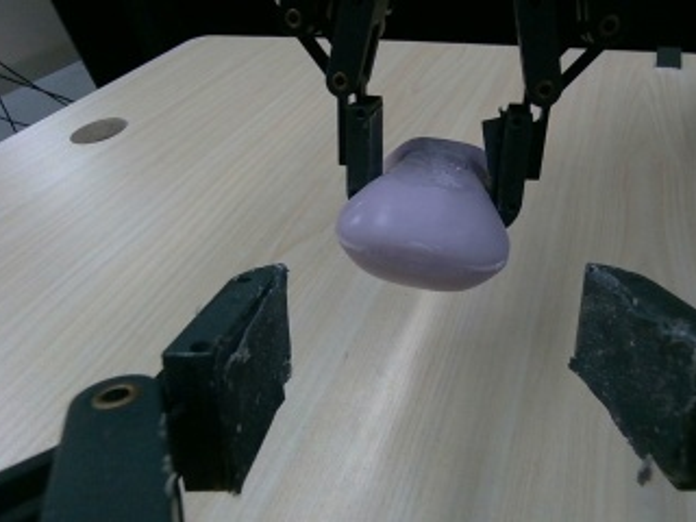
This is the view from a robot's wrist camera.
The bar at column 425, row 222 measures 0.049 m across.
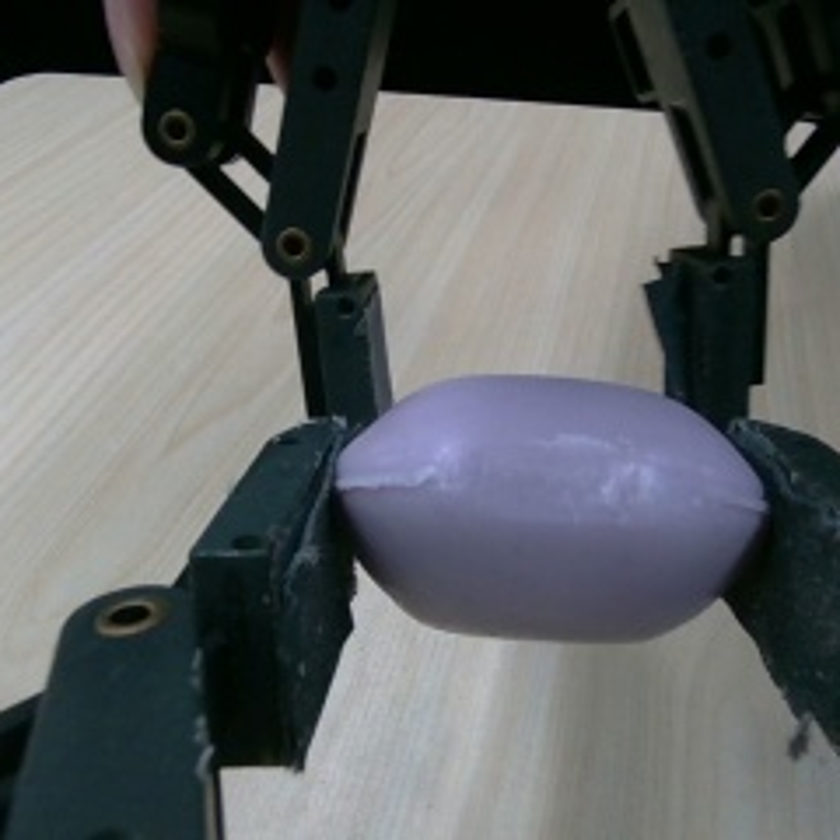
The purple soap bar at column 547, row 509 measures 0.030 m across.
